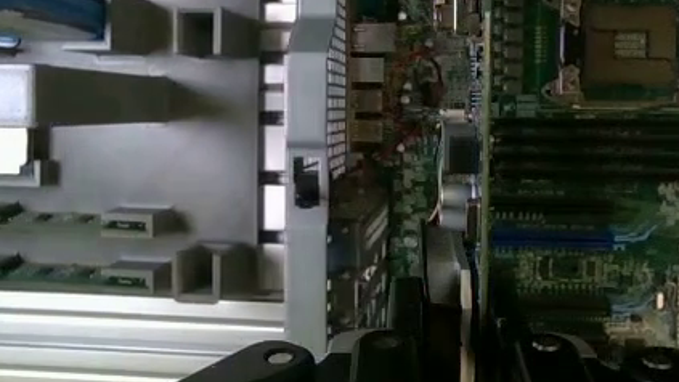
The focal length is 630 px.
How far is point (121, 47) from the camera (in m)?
0.39
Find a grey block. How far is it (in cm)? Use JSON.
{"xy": [21, 93], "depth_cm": 27.8}
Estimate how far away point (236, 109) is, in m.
0.41
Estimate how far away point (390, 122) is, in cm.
38.6
